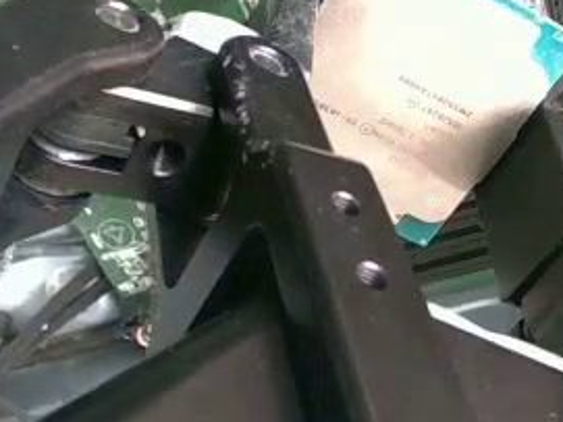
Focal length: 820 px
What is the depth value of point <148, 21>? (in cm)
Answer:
Point <148, 21> sits about 10.7 cm away.
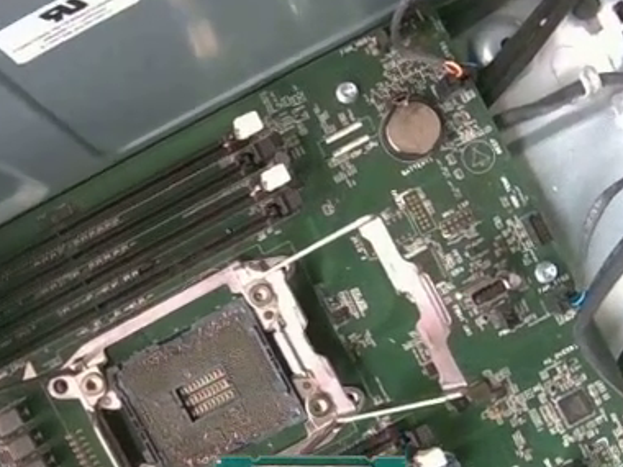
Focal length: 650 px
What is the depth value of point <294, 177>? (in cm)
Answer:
Point <294, 177> sits about 24.6 cm away.
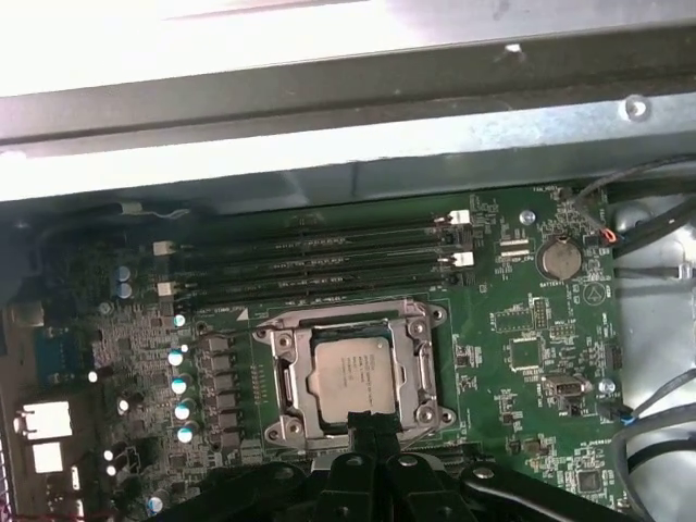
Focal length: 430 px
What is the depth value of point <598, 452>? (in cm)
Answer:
Point <598, 452> sits about 23.6 cm away.
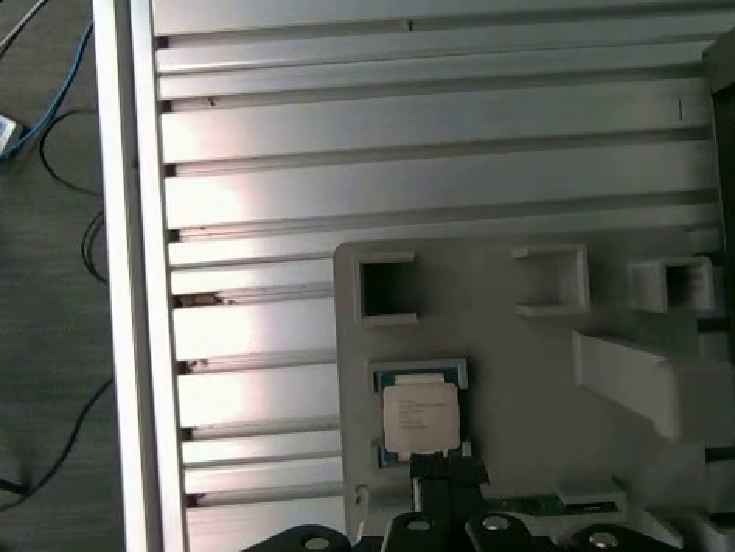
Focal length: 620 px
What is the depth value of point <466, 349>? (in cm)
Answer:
Point <466, 349> sits about 36.3 cm away.
